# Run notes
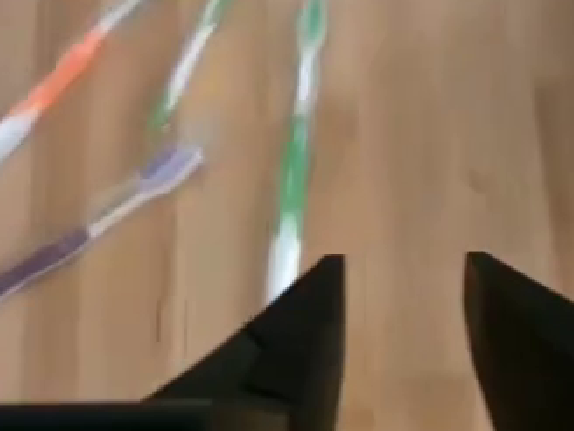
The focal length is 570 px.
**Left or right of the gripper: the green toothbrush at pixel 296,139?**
left

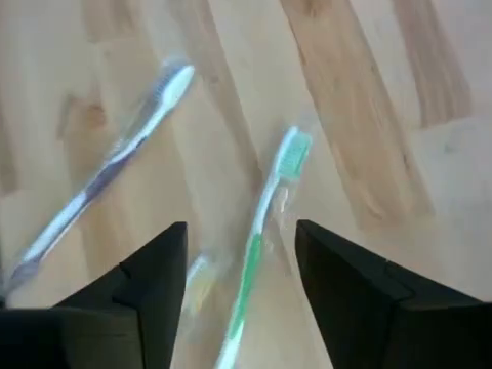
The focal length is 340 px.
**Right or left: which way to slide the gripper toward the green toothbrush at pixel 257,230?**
right

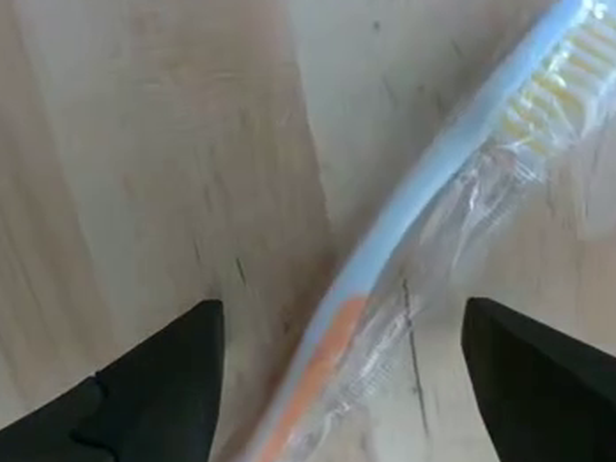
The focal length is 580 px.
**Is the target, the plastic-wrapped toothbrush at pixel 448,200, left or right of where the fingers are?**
right

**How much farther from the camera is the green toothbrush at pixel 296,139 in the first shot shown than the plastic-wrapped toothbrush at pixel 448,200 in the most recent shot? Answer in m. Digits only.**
0.18

